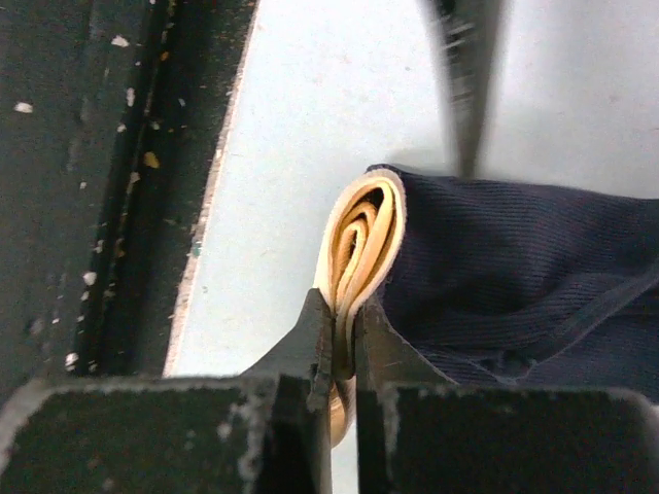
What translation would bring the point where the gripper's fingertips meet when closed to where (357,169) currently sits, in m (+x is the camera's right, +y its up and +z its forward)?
(0.006, 0.049, 0.030)

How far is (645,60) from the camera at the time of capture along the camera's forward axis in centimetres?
19.5

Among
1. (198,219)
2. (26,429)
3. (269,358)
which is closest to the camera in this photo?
(26,429)

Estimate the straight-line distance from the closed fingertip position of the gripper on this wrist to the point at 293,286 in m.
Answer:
0.04

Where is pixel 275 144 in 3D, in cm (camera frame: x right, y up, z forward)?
(-2.1, 4.0, 17.2)

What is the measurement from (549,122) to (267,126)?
0.12 meters

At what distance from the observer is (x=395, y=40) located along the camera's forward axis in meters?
0.17

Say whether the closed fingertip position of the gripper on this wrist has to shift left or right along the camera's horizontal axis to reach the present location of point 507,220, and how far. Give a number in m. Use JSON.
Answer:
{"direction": "right", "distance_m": 0.065}

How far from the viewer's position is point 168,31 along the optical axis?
17.2cm

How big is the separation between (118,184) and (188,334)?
63 millimetres

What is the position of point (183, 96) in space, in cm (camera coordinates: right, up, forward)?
(-5.8, 6.0, 17.9)

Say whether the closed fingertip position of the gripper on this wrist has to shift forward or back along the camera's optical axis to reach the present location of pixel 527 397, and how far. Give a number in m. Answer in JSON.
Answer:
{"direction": "back", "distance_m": 0.116}

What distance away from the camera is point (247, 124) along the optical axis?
169 mm

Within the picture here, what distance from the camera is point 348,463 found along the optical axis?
7.6 centimetres

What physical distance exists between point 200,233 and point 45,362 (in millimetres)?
74

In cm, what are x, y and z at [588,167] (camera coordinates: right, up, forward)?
(12.0, 3.7, 19.9)

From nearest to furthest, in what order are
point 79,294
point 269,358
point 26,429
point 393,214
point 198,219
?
point 26,429 < point 269,358 < point 393,214 < point 79,294 < point 198,219

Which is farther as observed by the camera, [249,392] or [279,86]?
[279,86]

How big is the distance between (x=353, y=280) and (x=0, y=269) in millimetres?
129

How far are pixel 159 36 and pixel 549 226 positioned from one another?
170 mm

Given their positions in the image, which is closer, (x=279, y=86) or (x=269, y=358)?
(x=269, y=358)

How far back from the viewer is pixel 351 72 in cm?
17.2

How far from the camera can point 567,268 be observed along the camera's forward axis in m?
0.18

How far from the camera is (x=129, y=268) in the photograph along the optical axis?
0.19m

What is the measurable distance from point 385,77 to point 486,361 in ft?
0.39

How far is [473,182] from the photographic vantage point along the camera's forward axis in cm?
18.0

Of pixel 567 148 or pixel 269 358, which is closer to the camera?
pixel 269 358
